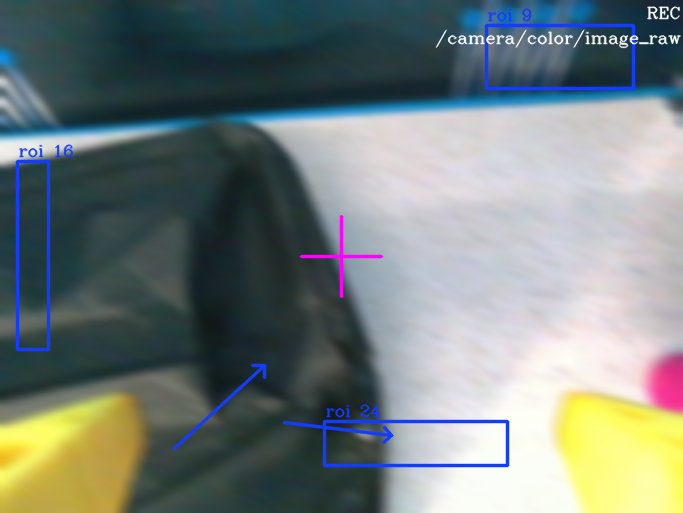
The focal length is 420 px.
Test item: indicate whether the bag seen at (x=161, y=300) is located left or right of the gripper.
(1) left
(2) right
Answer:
1
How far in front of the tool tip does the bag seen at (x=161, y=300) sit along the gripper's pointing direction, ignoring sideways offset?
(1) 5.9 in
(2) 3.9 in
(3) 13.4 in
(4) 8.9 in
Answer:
1
